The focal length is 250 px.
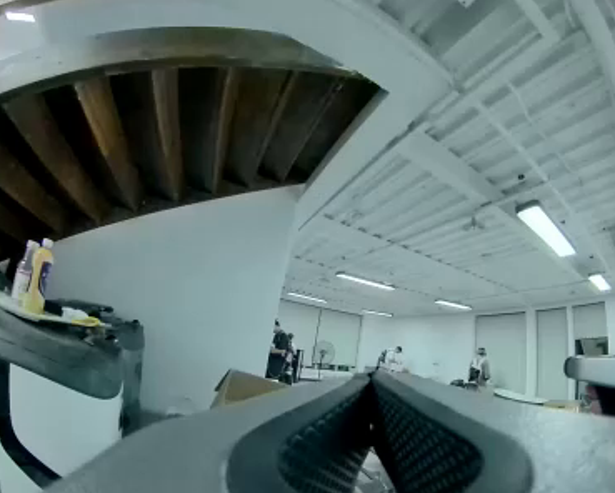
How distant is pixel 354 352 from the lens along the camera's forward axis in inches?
222.97

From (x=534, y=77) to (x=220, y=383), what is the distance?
256.5 centimetres

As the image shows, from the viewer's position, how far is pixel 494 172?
62.67 inches

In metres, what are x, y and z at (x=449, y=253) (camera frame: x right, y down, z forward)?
(1.954, 0.103, 3.122)

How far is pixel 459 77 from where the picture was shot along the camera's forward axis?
88.9 centimetres

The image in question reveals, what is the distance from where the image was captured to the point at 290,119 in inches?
57.28

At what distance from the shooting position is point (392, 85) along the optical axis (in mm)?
1036

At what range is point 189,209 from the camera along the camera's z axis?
188.6cm

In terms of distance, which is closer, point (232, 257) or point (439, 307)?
point (232, 257)

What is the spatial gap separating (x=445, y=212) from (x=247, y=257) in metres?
1.932

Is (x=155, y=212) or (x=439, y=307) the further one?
(x=439, y=307)

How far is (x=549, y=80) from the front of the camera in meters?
0.821

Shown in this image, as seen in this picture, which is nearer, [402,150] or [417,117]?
[417,117]

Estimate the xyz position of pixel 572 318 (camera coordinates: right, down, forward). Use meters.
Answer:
(4.960, 1.445, 3.020)

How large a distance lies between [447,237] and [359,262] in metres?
1.652

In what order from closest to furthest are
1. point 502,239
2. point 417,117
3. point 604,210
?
point 417,117
point 604,210
point 502,239

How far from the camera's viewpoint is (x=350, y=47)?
923mm

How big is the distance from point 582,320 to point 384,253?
167.30 inches

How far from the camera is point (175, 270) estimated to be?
179.2cm

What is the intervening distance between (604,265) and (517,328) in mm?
2435

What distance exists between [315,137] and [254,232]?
2.890 feet

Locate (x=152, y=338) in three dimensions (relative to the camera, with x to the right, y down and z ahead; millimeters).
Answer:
(-1093, 618, 1647)

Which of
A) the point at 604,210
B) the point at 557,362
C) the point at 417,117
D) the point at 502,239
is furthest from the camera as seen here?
the point at 557,362
